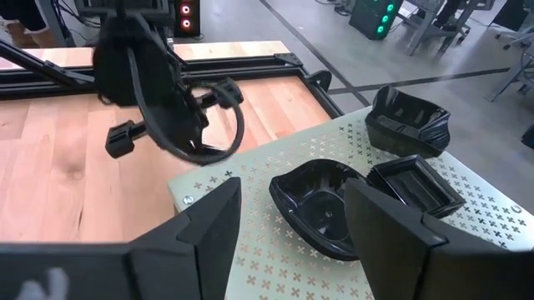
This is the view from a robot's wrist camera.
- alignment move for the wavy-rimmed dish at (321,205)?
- right: 1.5 in, down: 3.0 in
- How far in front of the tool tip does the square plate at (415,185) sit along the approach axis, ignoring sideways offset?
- 5.7 in
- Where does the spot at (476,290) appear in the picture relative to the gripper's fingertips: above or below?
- below
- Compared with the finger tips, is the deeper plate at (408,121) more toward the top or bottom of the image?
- top
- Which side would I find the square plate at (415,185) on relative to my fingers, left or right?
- right
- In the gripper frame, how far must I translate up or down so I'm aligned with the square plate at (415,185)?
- down: 2.9 in
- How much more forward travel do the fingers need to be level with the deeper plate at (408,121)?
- 9.6 in
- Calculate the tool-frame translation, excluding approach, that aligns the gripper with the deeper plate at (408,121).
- right: 6.8 in, down: 1.3 in
